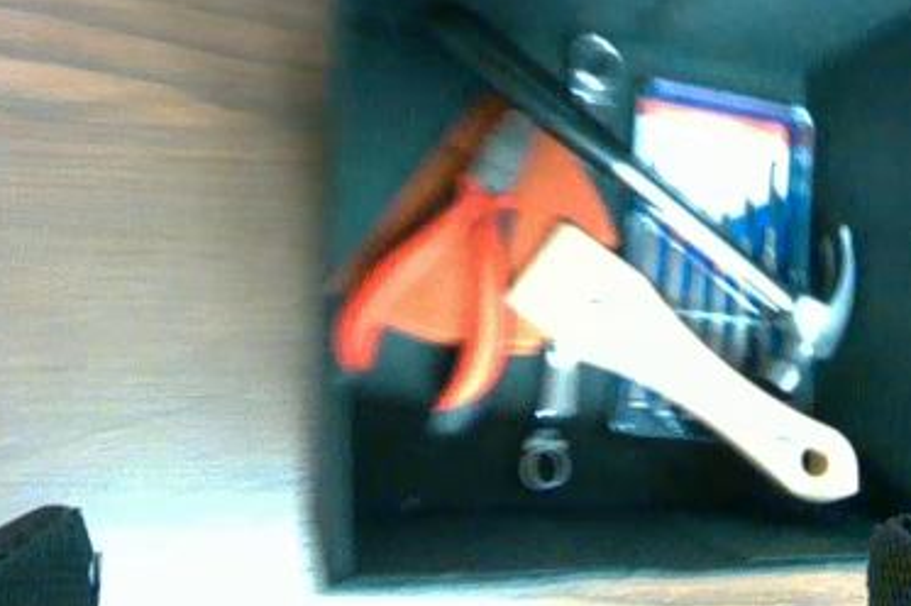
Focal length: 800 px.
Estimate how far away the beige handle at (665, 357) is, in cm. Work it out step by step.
Physical size ≈ 12.8 cm
Edge pixels: (534, 259), (848, 495)
Size in the image = √((848 - 534)² + (495 - 259)²) = 393 px
Distance from the camera = focal length · physical size / size in the image = 800 · 12.8 / 393 = 26.1 cm
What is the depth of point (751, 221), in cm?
30.8
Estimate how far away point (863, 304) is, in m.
0.287
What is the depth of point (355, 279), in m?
0.266
